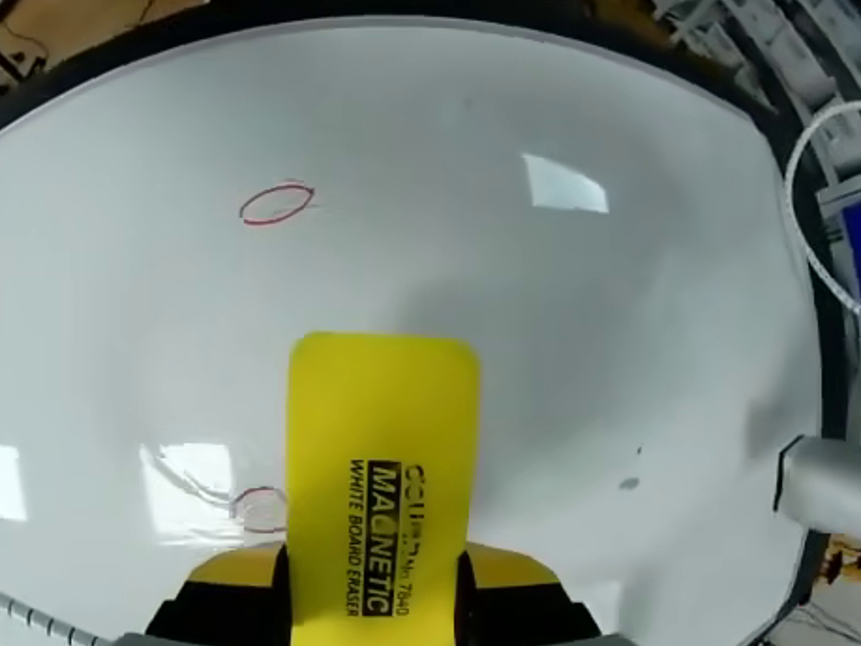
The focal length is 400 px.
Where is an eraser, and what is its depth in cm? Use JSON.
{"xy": [383, 444], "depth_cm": 9.1}
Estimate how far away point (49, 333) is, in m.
0.182
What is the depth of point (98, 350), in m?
0.184
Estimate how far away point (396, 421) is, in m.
0.092
